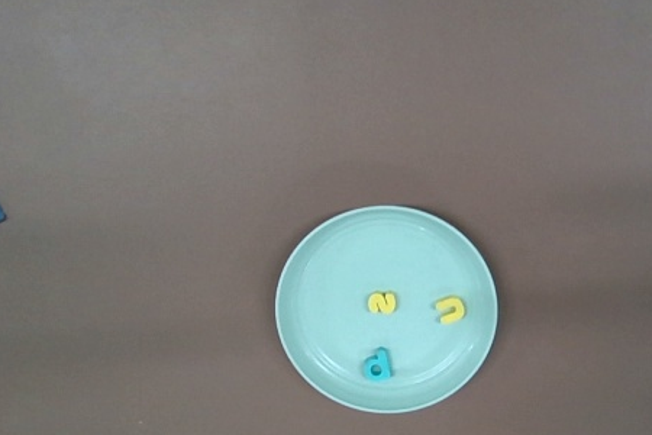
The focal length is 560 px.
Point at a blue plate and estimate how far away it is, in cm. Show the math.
Position in the image: (371, 355)
Edges: (276, 309), (496, 309)
Apparent span = 496 - 276 = 220 px
Real span: about 19.7 cm
Depth = focal length * real span / apparent span = 560 * 19.7 / 220 = 50.1 cm
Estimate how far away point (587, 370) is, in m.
0.539
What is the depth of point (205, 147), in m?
0.483
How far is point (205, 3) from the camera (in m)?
0.447
